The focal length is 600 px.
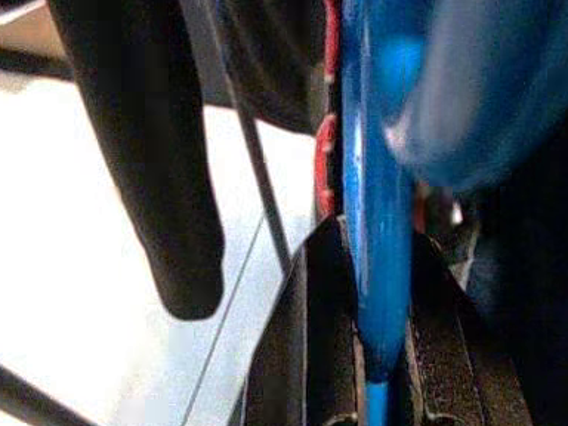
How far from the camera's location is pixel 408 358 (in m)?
0.073

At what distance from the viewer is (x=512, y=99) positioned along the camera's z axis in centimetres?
6.7

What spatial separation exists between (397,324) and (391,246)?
0.010 meters

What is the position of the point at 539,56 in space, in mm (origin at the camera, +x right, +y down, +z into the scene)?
(30, -18, 66)

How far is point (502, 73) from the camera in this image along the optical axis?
2.60 inches

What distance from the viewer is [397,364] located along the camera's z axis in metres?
0.075

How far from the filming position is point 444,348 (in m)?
0.073

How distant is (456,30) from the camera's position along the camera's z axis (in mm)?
67

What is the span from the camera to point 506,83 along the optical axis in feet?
0.218

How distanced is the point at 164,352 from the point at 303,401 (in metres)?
0.850

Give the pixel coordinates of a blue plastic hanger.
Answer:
(372,179)

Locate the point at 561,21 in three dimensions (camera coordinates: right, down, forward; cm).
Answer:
(3.2, -2.2, 6.6)

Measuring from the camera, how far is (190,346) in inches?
34.84

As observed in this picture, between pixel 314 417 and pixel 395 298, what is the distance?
16mm
